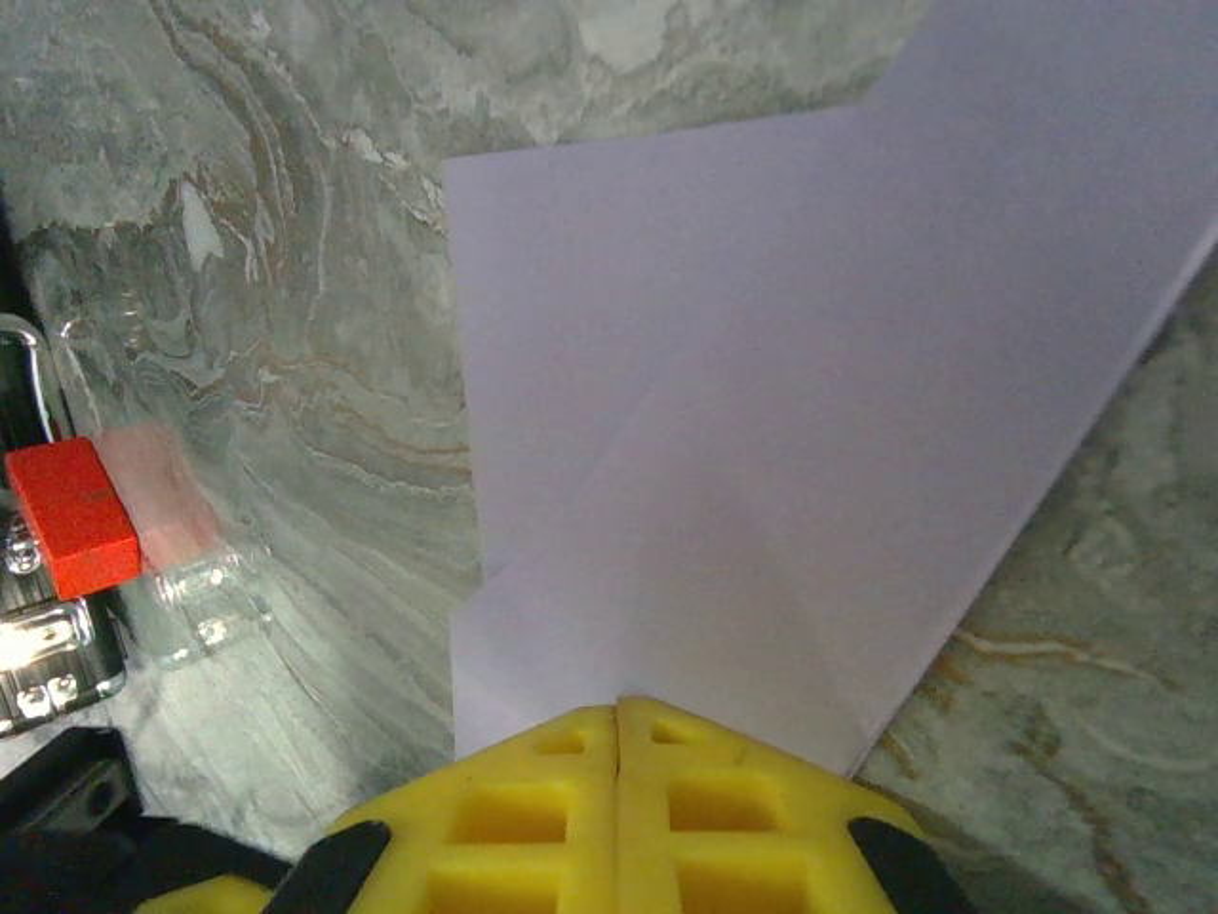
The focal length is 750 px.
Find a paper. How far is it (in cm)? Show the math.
Location: (802, 419)
Edges: (831, 111), (831, 770)
Size in the image = 770 - 111 = 659 px
Real size: about 5.9 cm
Depth = focal length * real size / size in the image = 750 * 5.9 / 659 = 6.7 cm
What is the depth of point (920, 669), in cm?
6.3
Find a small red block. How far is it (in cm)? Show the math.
Location: (73, 518)
Edges: (44, 444), (108, 589)
Size in the image = sqrt((108 - 44)^2 + (589 - 444)^2) = 158 px
Real size: about 6.7 cm
Depth = focal length * real size / size in the image = 750 * 6.7 / 158 = 31.8 cm
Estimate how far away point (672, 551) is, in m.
0.080
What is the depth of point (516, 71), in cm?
7.8
